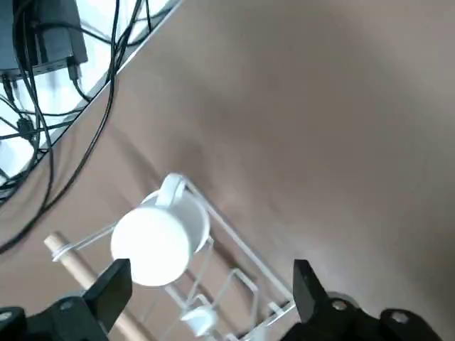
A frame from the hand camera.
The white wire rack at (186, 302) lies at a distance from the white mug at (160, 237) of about 23 cm.
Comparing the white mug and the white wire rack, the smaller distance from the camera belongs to the white mug.
